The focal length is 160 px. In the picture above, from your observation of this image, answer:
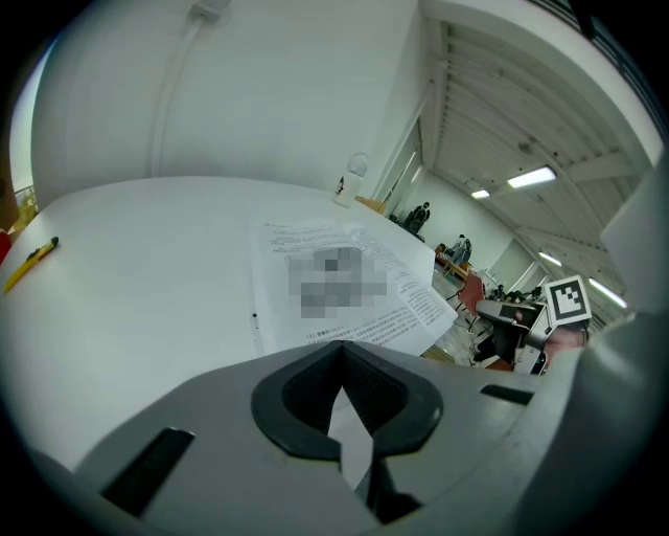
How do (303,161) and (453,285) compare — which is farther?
(453,285)

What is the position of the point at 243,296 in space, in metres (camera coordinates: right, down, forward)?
(-0.092, 0.029, 0.141)

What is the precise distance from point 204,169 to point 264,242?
443mm

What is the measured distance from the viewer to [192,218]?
18.8cm

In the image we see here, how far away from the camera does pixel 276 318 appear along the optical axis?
0.138 m

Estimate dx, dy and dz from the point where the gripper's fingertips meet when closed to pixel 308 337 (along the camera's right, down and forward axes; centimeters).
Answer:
(-3.4, 1.1, 2.6)

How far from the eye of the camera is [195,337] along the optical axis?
9.0 cm

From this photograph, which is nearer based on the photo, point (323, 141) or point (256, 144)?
point (256, 144)

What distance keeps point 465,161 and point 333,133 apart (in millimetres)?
3954

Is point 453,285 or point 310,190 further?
point 453,285

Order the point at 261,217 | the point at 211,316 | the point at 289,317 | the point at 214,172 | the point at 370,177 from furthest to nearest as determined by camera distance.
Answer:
the point at 370,177 > the point at 214,172 > the point at 261,217 > the point at 289,317 > the point at 211,316

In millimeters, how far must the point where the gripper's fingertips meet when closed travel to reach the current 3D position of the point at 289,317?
64

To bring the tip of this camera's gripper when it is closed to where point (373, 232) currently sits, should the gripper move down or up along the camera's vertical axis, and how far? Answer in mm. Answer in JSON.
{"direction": "up", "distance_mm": 159}

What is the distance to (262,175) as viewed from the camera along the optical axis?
0.566 meters

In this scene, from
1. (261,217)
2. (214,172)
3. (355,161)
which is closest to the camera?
(261,217)

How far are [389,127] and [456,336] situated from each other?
9.496ft

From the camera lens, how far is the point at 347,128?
2.482 feet

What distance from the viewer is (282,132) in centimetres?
50.4

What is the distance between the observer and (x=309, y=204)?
0.453 m

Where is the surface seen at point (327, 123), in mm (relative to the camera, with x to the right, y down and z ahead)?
(-46, -721, 631)

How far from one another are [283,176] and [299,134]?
20.2 cm

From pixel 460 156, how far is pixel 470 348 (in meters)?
3.917

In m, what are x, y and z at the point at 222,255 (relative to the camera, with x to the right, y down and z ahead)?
(-0.137, -0.013, 0.164)

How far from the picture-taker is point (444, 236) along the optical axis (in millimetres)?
4290

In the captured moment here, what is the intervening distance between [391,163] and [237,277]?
2.007 metres

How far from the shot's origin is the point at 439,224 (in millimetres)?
4302

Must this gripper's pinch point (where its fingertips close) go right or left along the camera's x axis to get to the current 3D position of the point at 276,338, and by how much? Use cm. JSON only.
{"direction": "left", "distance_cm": 5.9}
